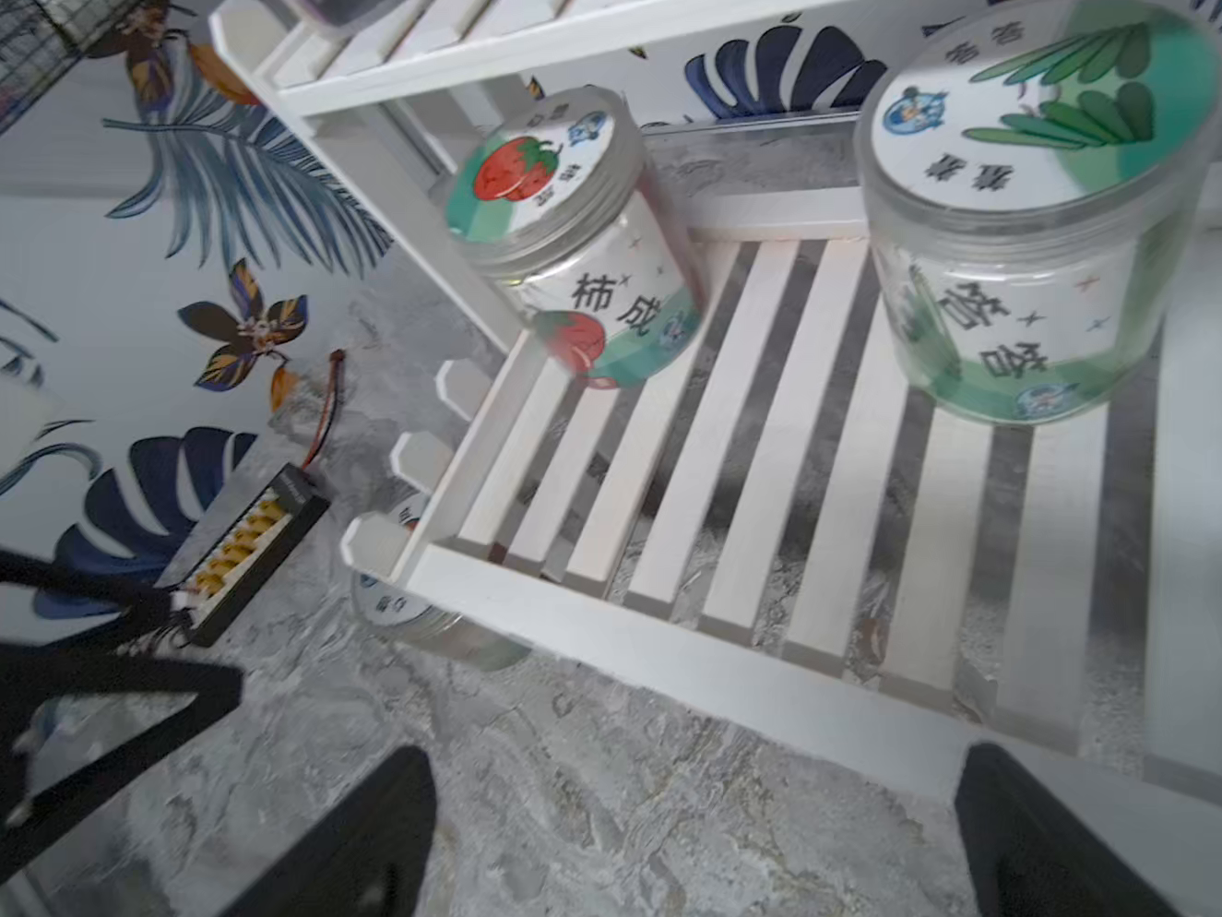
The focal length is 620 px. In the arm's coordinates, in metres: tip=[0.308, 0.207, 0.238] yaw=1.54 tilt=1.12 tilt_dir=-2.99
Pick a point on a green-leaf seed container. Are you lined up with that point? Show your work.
Green-leaf seed container: at (1041, 203)
Going straight down, the gripper lands at: (887, 862)
Offset right in the image ≈ 0.078 m
Offset up in the image ≈ 0.105 m
Image right, in the arm's axes = (cos(yaw), sin(yaw)) = (cos(1.54), sin(1.54)) = (0.031, 1.000)
Image up, in the arm's axes = (-sin(yaw), cos(yaw)) = (-1.000, 0.031)
Move = offset right × image right + offset up × image up = 0.078 × (0.031, 1.000) + 0.105 × (-1.000, 0.031) = (-0.103, 0.081) m
Goal = tip + move = (0.308, 0.207) + (-0.103, 0.081) = (0.205, 0.288) m
Distance to move = √((-0.103)² + 0.081²) = 0.131 m
Lined up (within 0.02 m)? 0.131 ≥ 0.02, so no
